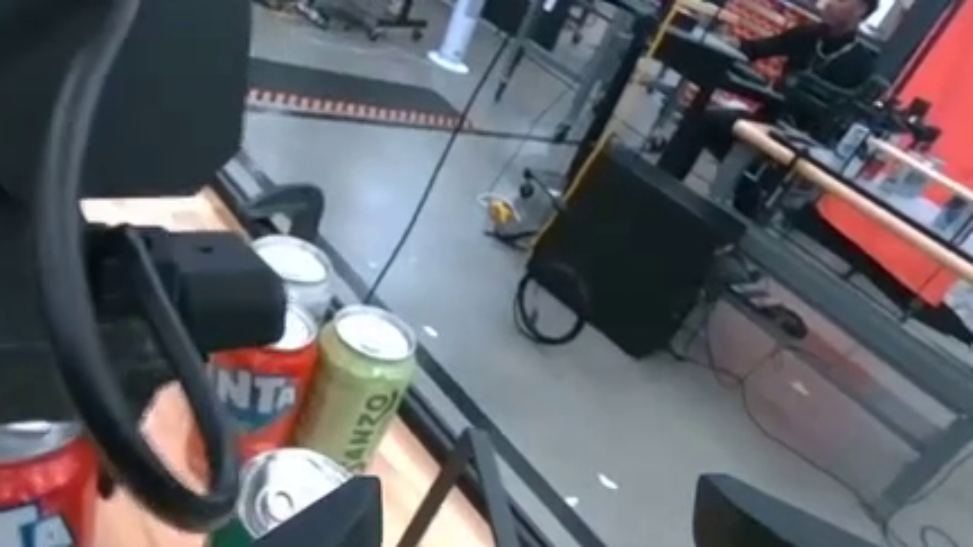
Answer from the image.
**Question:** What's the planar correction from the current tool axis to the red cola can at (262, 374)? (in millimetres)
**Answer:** Left: 138 millimetres, down: 92 millimetres.

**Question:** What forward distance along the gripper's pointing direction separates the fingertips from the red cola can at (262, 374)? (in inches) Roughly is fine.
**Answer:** 12 inches.

